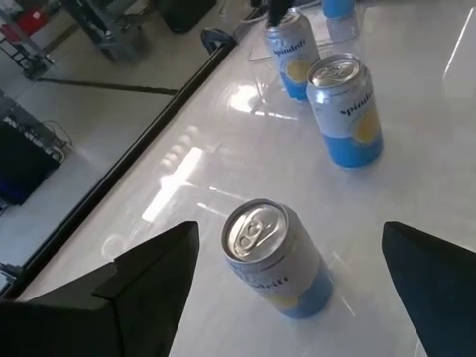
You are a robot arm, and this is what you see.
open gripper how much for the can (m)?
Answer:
0.060 m
